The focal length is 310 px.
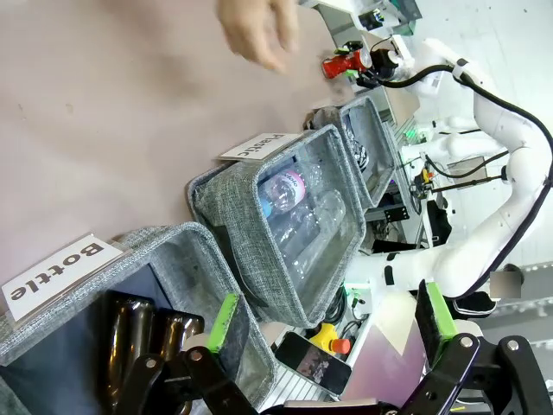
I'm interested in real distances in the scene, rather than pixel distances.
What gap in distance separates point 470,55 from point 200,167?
10.426ft

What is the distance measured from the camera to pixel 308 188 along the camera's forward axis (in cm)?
58.8

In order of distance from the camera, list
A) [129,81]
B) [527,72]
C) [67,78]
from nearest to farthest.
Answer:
[67,78] < [129,81] < [527,72]

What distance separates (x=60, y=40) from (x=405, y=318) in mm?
1236

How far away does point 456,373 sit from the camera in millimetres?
74

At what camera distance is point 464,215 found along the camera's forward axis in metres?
2.882

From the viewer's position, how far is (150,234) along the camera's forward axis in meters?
0.275

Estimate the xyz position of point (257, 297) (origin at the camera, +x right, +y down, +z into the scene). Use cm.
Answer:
(-2.4, 10.6, 37.8)

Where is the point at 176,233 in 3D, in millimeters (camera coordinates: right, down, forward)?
(-88, 19, 268)

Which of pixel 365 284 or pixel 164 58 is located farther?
pixel 365 284

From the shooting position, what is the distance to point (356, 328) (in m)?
0.904

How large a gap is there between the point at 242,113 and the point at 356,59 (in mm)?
417

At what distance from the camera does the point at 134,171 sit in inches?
12.90

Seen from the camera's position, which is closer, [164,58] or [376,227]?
[164,58]

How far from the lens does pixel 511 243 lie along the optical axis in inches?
23.91

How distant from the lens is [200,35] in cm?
43.6

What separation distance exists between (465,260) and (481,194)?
102.28 inches

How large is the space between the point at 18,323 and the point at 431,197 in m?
2.292

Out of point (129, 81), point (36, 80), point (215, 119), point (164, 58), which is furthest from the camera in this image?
point (215, 119)

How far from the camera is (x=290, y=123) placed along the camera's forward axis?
60.2 centimetres

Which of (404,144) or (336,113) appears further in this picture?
(404,144)

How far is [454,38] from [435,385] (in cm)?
338.6

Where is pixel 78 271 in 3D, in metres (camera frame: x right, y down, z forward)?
(-0.158, 0.047, 0.212)
